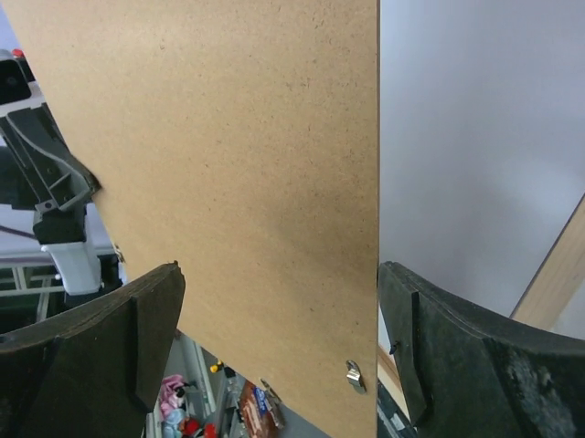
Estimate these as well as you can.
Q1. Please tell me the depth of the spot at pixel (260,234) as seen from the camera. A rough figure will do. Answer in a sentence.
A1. The estimated depth of the spot at pixel (260,234) from the camera is 18 cm.

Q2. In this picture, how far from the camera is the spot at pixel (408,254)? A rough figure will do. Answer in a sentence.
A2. From the viewpoint of this photo, the spot at pixel (408,254) is 35 cm away.

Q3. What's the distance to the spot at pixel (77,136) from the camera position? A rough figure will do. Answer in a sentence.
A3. By my estimate, the spot at pixel (77,136) is 29 cm from the camera.

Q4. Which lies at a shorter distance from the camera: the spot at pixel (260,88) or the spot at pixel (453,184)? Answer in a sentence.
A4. Of the spot at pixel (260,88) and the spot at pixel (453,184), the lower depth value goes to the spot at pixel (260,88).

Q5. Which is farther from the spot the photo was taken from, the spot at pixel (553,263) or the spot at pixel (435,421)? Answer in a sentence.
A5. Between the spot at pixel (435,421) and the spot at pixel (553,263), the one that lies farther from the camera is the spot at pixel (553,263).

